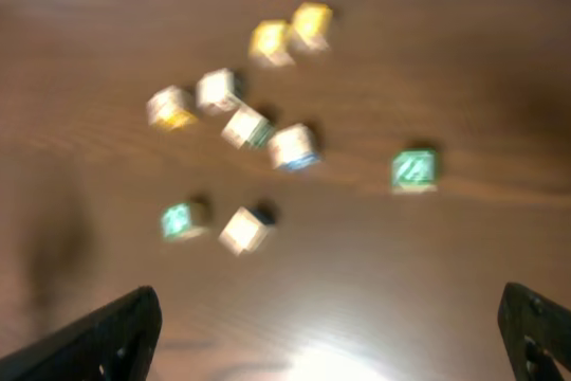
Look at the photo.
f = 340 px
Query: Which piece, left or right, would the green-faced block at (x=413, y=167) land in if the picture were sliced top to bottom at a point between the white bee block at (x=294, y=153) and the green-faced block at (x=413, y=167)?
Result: right
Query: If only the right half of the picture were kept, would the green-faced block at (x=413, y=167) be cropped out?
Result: no
